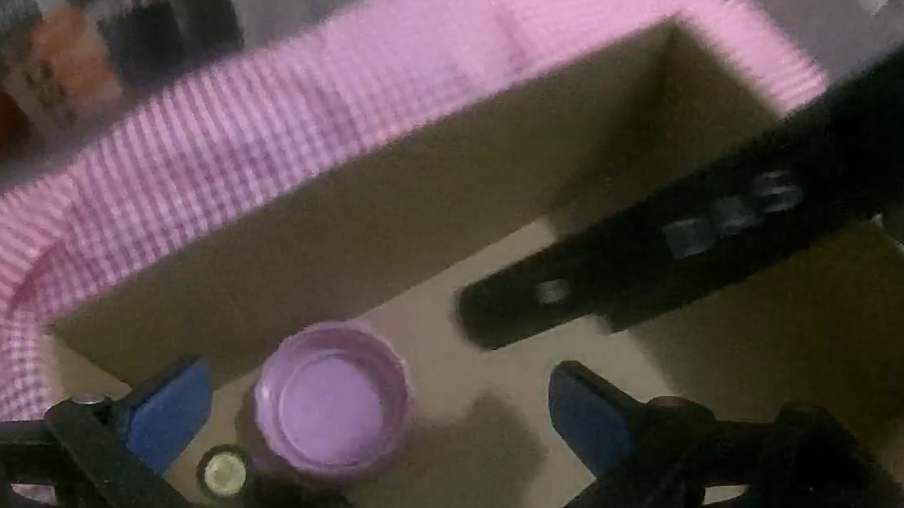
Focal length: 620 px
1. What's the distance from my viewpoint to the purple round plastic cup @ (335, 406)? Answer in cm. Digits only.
26.9
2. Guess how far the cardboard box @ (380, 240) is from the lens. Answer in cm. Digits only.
26.8
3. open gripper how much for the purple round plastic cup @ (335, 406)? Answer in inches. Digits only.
2.7
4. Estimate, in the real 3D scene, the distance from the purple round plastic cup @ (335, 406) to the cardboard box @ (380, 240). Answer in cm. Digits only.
7.8
